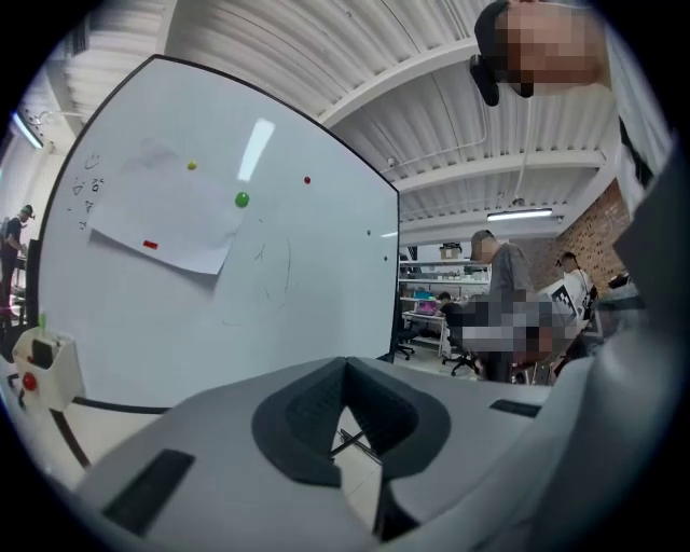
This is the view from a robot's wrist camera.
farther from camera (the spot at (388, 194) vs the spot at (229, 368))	The spot at (388, 194).
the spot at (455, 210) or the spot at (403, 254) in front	The spot at (455, 210).
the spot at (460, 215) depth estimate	3.70 m.
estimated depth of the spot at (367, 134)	1.71 m.
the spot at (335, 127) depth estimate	1.63 m.
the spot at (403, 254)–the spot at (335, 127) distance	4.21 m.
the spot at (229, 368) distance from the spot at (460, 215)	5.12 m.
